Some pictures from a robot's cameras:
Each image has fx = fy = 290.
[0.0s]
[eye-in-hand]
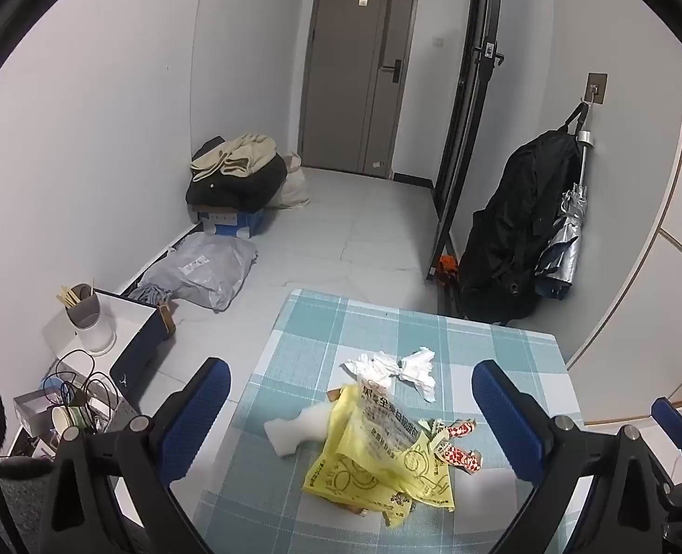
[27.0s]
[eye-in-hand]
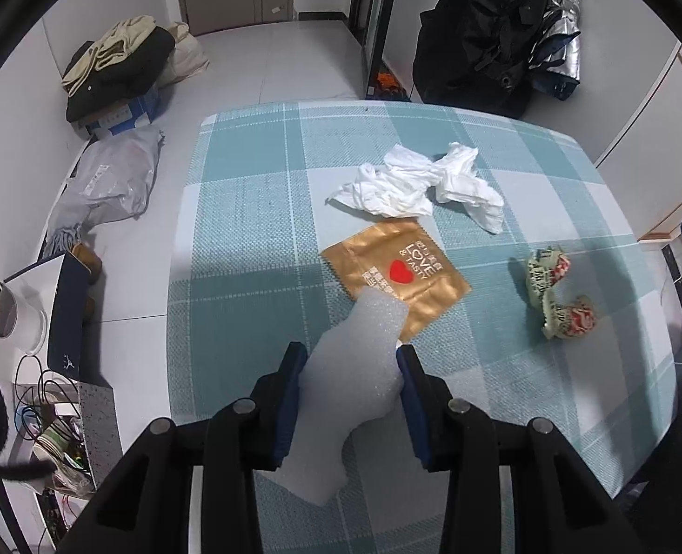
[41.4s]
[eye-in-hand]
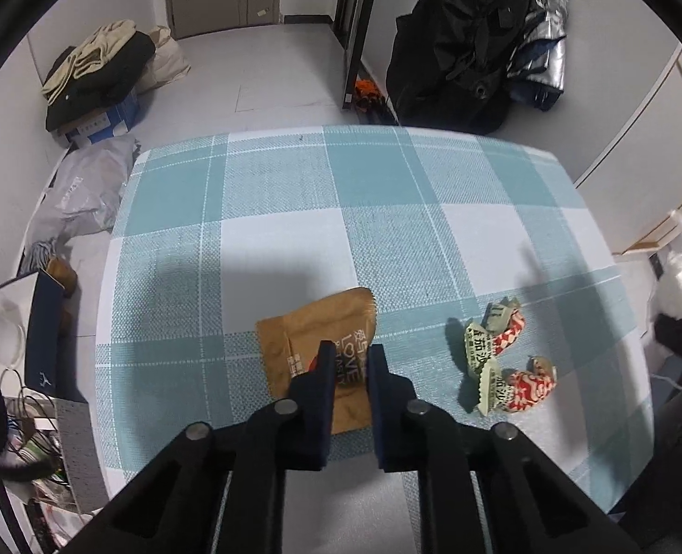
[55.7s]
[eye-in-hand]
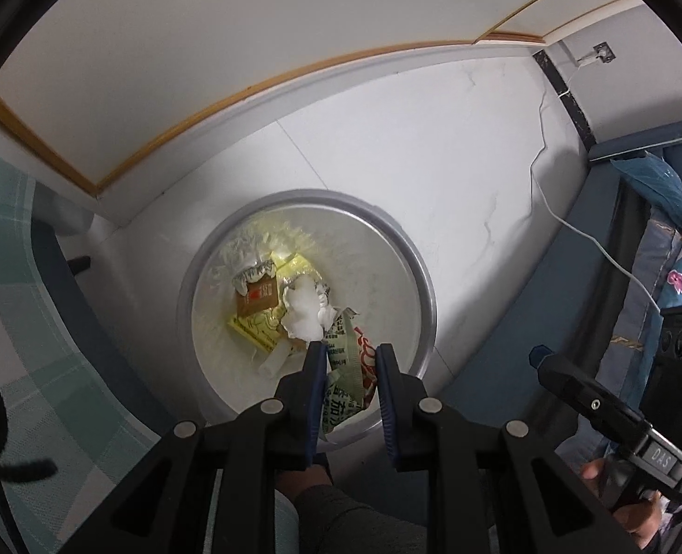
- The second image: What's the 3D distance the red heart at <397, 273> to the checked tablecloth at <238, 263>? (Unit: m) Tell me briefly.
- Close to 0.081 metres.
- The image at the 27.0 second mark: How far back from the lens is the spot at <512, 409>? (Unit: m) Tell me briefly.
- 0.120 metres or so.
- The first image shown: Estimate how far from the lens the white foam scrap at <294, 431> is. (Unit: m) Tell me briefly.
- Somewhere near 0.222 metres.
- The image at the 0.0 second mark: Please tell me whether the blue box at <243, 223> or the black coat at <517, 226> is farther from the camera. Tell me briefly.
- The blue box is the farther one.
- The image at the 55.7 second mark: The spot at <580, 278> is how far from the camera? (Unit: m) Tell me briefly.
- I'd estimate 0.399 metres.
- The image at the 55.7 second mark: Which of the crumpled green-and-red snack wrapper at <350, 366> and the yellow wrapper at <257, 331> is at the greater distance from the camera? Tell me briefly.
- The yellow wrapper.
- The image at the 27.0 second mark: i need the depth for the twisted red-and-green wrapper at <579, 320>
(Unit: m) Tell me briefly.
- It's roughly 0.129 metres from the lens.
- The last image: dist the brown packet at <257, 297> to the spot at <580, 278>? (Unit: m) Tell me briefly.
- It's about 0.565 metres.
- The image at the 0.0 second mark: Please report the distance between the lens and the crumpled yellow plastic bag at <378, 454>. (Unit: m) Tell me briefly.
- Its depth is about 0.179 metres.
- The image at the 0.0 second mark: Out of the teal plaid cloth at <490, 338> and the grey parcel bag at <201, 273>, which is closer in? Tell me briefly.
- Should be the teal plaid cloth.
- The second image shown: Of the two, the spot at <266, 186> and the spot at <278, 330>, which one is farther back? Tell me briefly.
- The spot at <266, 186> is farther.
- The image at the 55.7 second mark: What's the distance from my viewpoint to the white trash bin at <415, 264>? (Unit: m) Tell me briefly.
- Somewhere near 0.245 metres.
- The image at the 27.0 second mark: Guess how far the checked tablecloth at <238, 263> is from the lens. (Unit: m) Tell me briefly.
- Somewhere near 0.140 metres.
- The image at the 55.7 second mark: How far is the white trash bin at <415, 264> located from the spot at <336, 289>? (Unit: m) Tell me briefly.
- That's roughly 0.147 metres.
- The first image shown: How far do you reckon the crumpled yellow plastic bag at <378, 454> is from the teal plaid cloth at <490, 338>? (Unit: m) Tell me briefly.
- About 0.261 metres apart.
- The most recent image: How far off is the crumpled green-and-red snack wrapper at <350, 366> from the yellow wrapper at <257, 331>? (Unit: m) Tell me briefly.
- The distance is about 0.298 metres.
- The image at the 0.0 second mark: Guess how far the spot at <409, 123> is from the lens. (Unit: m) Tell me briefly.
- It's about 2.018 metres away.
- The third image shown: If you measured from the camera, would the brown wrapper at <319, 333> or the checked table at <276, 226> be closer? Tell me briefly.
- That's the brown wrapper.
